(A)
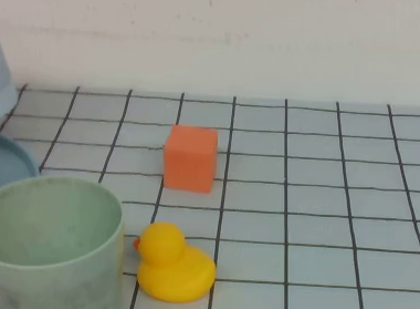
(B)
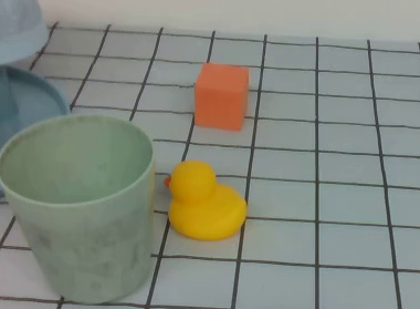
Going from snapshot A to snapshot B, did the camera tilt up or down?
down
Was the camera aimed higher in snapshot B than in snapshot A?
no
